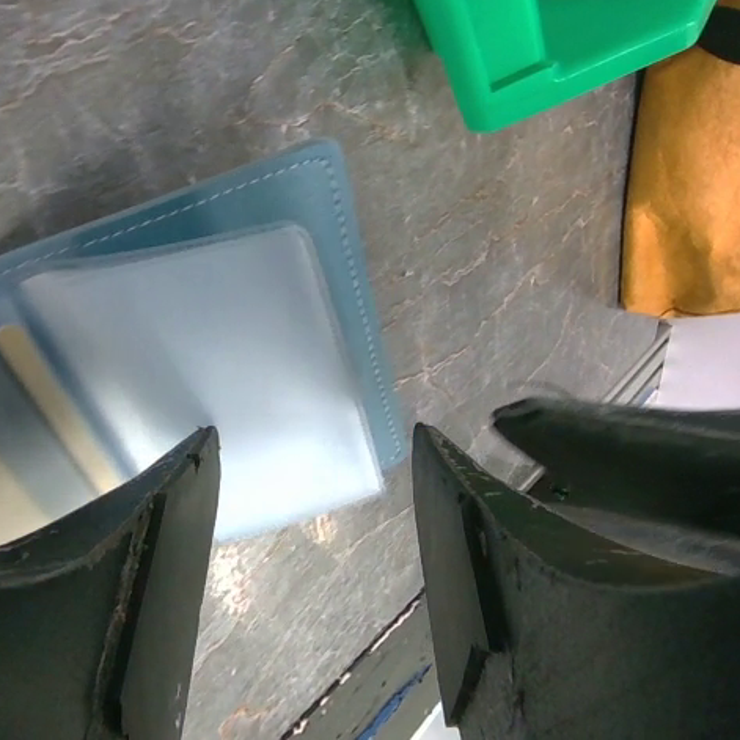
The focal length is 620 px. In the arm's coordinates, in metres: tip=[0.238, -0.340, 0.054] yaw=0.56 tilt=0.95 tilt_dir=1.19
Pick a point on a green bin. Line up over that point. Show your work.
Green bin: at (523, 49)
Where the gripper would land: (275, 429)
Error right in the picture ≈ 0.090 m
Error up in the picture ≈ 0.093 m
Picture right, in the arm's axes = (cos(yaw), sin(yaw)) = (cos(0.56), sin(0.56)) = (0.847, 0.531)
Picture up, in the arm's axes = (-sin(yaw), cos(yaw)) = (-0.531, 0.847)
Move = error right × picture right + error up × picture up = 0.090 × (0.847, 0.531) + 0.093 × (-0.531, 0.847) = (0.027, 0.127) m
Target = tip + move = (0.238, -0.340) + (0.027, 0.127) = (0.265, -0.213) m
Distance to move = √(0.027² + 0.127²) = 0.130 m
Already lined up (within 0.02 m)? 0.130 ≥ 0.02, so no
